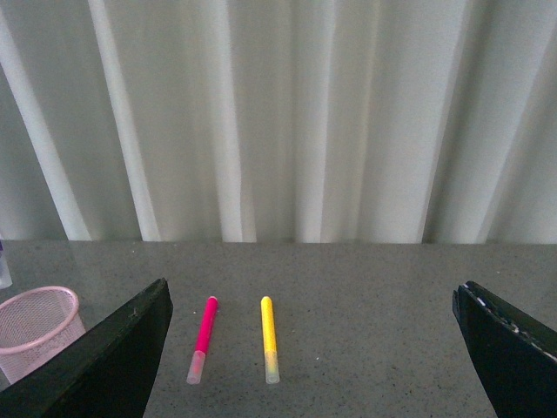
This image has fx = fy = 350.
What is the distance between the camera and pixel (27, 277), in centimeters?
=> 56.9 centimeters
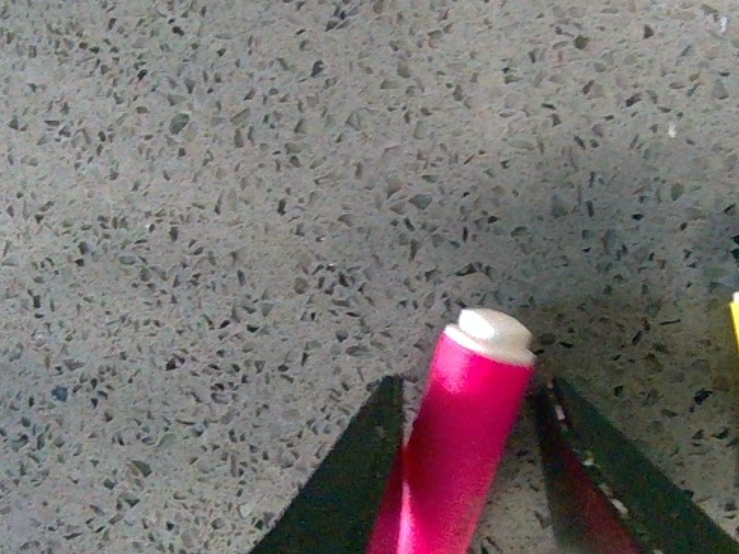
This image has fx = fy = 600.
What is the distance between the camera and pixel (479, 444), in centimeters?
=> 8.8 centimeters
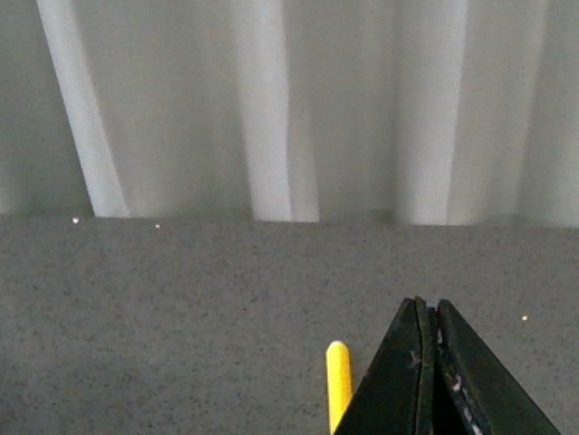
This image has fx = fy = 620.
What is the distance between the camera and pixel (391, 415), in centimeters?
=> 7.2 centimeters
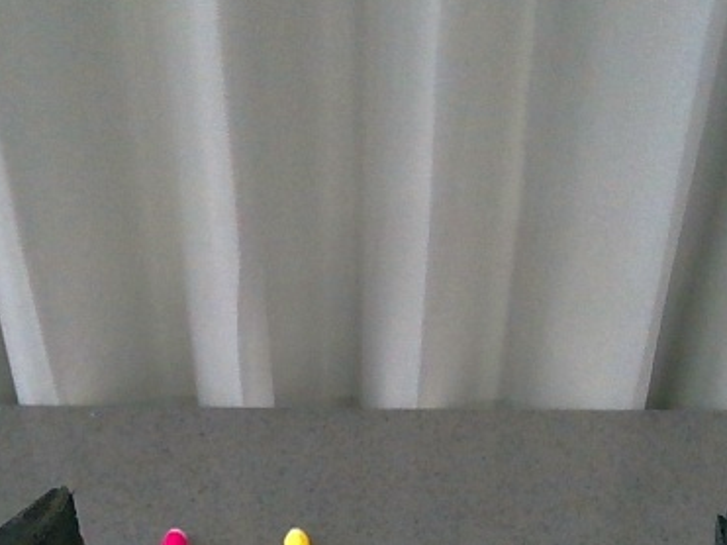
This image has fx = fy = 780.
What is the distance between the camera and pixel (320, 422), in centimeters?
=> 63.0 centimeters
